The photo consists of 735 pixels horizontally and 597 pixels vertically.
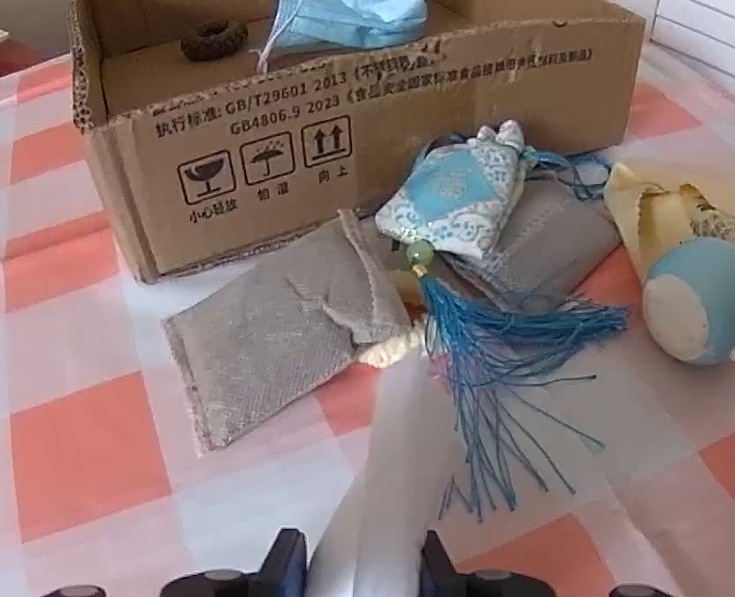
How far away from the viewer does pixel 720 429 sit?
8.25 inches

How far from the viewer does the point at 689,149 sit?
34.0cm

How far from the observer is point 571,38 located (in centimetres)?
26.9

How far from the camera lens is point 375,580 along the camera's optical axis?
125 millimetres

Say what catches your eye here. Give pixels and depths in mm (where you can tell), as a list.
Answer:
- brown cardboard box (367, 148): 266 mm
- blue face mask (355, 2): 376 mm
- blue tasselled sachet (455, 202): 243 mm
- white cloth (386, 502): 137 mm
- blue-and-white doll (704, 308): 207 mm
- dark ring (213, 37)

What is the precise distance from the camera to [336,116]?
25.1 cm

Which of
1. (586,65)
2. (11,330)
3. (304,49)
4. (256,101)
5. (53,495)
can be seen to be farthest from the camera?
(304,49)

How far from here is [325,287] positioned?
22.2 cm

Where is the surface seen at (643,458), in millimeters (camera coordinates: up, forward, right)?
(-51, 202, 92)

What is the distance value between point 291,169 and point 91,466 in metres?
0.136

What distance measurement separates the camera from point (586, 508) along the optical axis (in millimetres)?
189

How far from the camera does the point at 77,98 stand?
0.755 ft

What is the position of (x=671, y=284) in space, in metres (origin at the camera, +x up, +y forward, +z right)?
(0.008, 0.216, 0.107)

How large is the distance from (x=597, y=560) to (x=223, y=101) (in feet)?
0.643

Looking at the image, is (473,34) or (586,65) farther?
(586,65)

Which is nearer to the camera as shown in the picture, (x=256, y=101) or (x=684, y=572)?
(x=684, y=572)

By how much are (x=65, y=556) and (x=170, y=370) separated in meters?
0.081

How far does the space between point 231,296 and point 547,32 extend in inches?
6.80
